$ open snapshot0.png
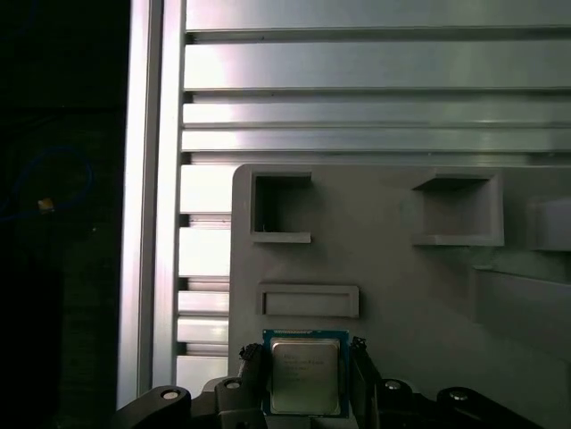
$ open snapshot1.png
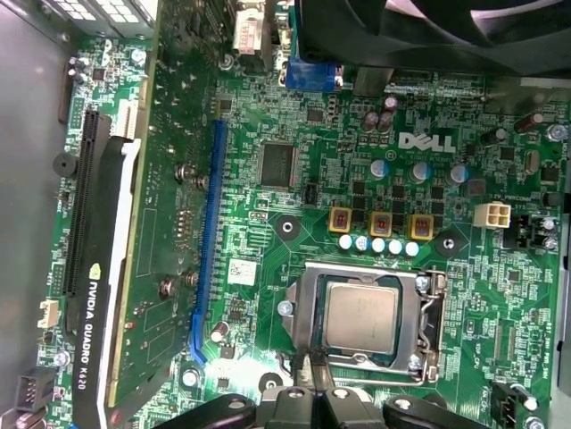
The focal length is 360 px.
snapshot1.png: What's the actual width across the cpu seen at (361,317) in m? 0.032 m.
